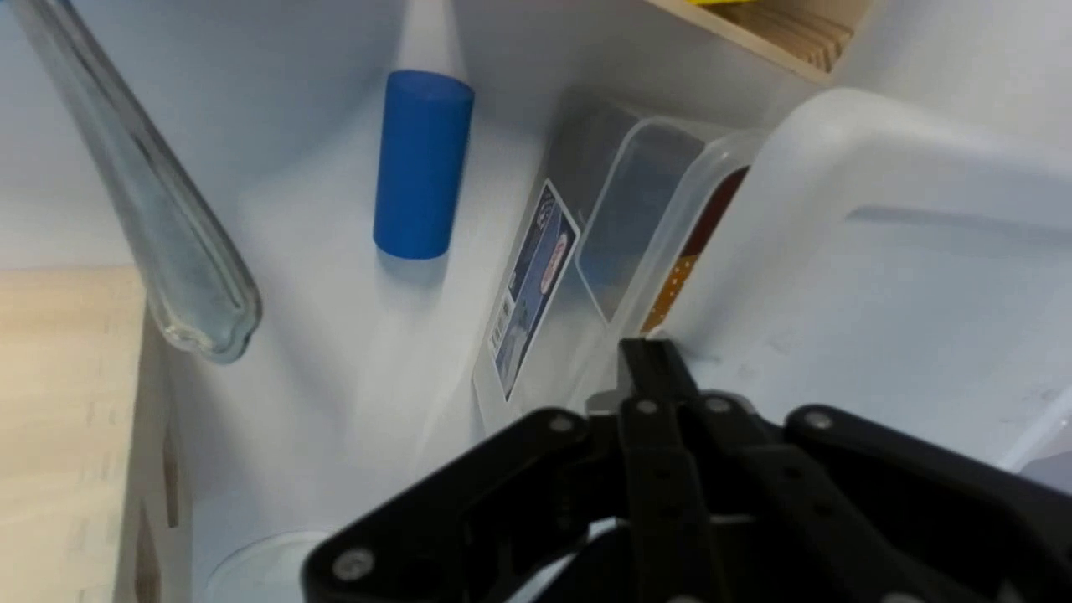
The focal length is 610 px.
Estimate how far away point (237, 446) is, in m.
0.295
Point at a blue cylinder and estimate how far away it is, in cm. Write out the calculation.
Pixel: (430, 99)
Edge pixels: (407, 258), (433, 73)
Apparent size = sqrt((433 - 407)**2 + (258 - 73)**2) = 187 px
Actual size ~ 6.8 cm
Depth = focal length * actual size / apparent size = 610 * 6.8 / 187 = 22.2 cm
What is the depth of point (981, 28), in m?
0.319
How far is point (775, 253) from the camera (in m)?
0.148
